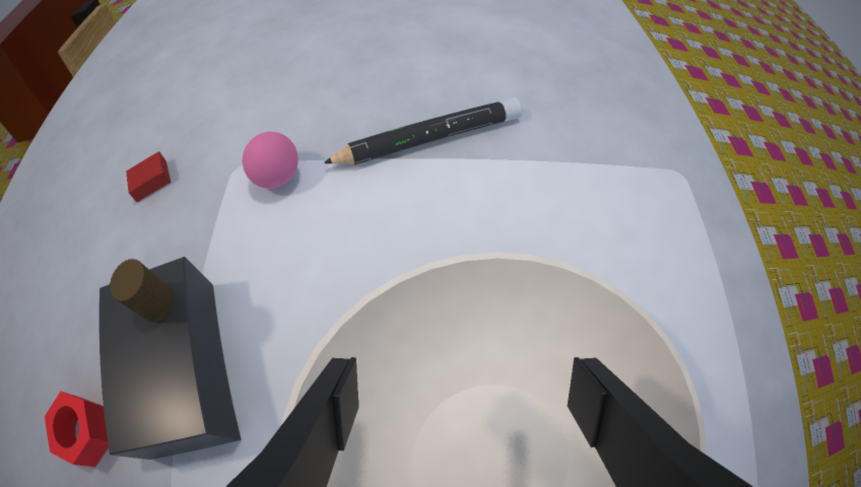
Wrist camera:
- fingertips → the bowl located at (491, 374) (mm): 78
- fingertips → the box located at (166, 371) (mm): 138
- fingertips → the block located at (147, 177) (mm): 259
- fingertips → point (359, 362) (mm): 66
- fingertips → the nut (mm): 240
